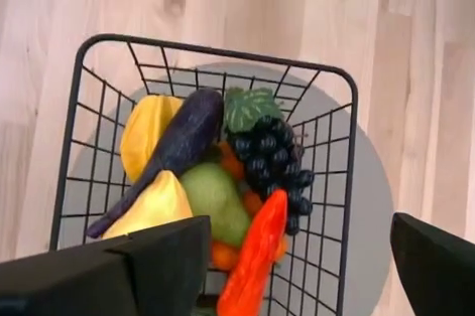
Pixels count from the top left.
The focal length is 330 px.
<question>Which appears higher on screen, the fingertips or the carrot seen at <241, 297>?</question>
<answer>the fingertips</answer>
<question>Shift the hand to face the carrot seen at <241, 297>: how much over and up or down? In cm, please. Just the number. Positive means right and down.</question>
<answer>[-2.7, +15.3]</answer>
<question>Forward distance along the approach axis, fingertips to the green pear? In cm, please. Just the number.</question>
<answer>17.9</answer>
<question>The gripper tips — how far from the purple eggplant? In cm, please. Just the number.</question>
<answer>20.8</answer>
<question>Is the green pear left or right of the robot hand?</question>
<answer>left</answer>
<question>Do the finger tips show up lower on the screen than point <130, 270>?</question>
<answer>no</answer>
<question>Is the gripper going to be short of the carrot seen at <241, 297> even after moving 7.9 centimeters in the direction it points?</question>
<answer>yes</answer>
